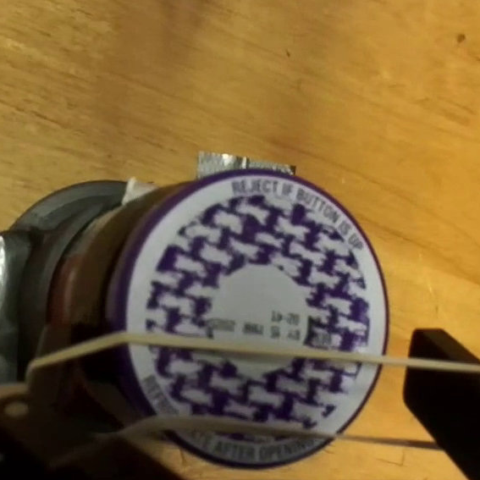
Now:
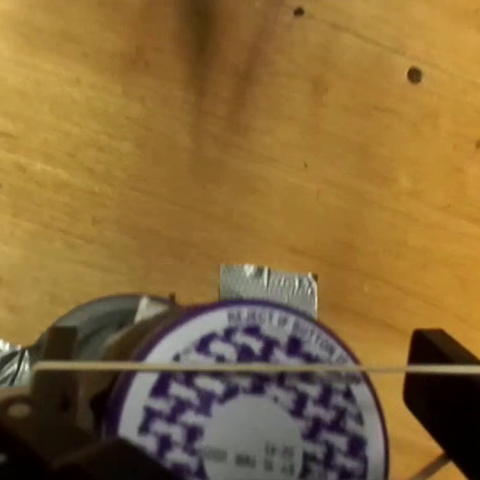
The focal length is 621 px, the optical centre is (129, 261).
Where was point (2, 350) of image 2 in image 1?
out of view
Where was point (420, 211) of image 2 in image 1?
[398, 105]
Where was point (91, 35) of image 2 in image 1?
out of view
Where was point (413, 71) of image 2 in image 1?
out of view
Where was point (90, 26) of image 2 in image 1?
out of view
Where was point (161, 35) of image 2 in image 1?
out of view
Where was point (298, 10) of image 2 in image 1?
out of view
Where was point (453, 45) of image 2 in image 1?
out of view
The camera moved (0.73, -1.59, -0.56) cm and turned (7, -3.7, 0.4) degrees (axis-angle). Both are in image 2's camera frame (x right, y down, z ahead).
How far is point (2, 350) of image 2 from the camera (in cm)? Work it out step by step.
Same point in image 1: out of view, so can't triangulate
Depth by eye: about 25.6 cm
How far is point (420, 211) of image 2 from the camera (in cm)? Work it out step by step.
Same point in image 1: (398, 105)
Lens distortion: small
Corrected for the turn = (398, 105) rotated by (-7, 3.7, -0.4) degrees = (439, 178)
Disparity in y = 178 - 211 = -33 px
Pixels from centre = 178 - 261 = -83 px
Depth = (focal length * move down - pixels from centre * move ahead) / disparity = (621 * (-1.59) - (-83) * (-0.56)) / (-33) = (-987.39 - 46.48) / (-33) = -1033.87 / (-33) = 31.3 cm
